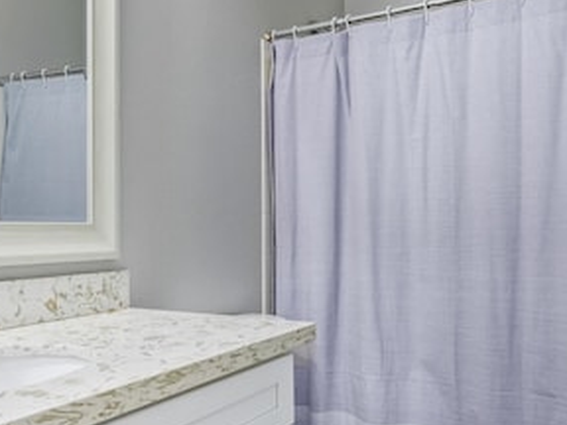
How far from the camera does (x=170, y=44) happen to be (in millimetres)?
1683

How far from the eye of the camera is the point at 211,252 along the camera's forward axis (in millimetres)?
1832

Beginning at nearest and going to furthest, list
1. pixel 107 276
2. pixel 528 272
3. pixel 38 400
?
pixel 38 400 < pixel 107 276 < pixel 528 272

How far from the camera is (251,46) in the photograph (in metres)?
2.06

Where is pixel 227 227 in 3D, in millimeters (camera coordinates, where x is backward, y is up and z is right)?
(-1911, -50, -187)

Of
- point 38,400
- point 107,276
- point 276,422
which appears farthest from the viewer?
point 107,276

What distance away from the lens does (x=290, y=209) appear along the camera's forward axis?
2067mm

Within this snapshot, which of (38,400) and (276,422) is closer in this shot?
(38,400)

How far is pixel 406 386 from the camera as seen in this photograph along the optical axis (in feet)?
6.14

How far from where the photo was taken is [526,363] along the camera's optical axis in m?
1.72

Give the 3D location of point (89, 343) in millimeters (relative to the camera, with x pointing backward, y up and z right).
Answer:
(-1039, -237, -352)

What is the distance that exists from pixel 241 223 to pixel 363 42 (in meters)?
0.73

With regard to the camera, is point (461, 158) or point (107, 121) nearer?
point (107, 121)

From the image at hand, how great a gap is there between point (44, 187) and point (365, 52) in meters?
1.15

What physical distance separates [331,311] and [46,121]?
1.11m

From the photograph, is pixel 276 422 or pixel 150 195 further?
pixel 150 195

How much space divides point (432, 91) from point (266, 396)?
3.86 feet

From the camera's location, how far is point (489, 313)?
1759mm

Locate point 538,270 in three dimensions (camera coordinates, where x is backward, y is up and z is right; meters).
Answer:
(-1.71, -0.17, 0.72)

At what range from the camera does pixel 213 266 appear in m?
1.84

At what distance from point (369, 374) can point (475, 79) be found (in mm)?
981

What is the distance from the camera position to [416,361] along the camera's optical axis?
1.86m

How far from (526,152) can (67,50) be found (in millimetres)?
1281
